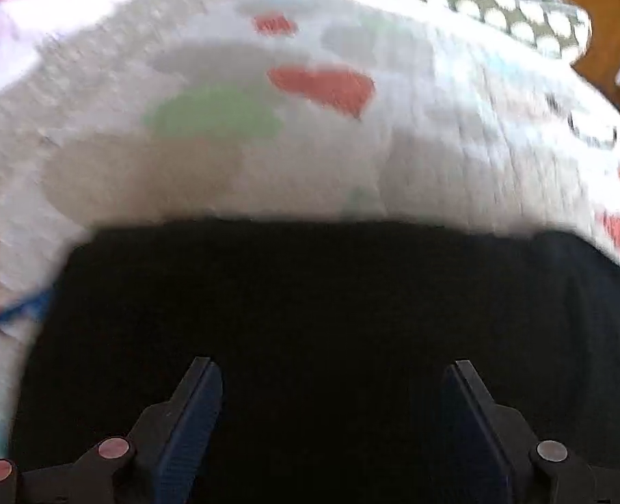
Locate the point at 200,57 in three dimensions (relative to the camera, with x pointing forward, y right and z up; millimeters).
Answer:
(338, -98, 173)

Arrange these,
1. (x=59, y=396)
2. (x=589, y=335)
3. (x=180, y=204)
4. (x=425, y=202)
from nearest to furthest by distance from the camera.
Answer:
(x=59, y=396) < (x=589, y=335) < (x=180, y=204) < (x=425, y=202)

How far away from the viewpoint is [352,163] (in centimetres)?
26.6

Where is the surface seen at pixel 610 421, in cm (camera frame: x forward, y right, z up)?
(14.6, 13.8, -7.7)

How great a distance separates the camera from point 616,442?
0.460 ft

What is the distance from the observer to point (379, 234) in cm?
17.9

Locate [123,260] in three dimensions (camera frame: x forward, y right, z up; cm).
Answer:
(14.4, -6.9, -0.3)

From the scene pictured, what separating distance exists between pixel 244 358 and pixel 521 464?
0.306ft

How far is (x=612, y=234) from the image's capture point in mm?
273

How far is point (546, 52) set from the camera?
56.7 centimetres

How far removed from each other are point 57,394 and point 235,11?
43.6cm

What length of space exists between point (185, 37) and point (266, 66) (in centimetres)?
10.0

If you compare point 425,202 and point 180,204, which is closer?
point 180,204

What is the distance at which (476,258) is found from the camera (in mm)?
185

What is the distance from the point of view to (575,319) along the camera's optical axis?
0.582 feet

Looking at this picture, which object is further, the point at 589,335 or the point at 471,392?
the point at 589,335

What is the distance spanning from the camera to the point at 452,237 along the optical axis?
0.189 meters

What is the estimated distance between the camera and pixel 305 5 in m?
0.446

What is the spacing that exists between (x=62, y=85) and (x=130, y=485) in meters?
0.333

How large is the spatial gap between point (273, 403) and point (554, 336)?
0.131 metres

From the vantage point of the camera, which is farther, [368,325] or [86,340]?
[368,325]

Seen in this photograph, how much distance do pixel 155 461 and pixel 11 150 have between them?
0.846 feet

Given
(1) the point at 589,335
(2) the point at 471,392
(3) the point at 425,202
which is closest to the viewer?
(2) the point at 471,392
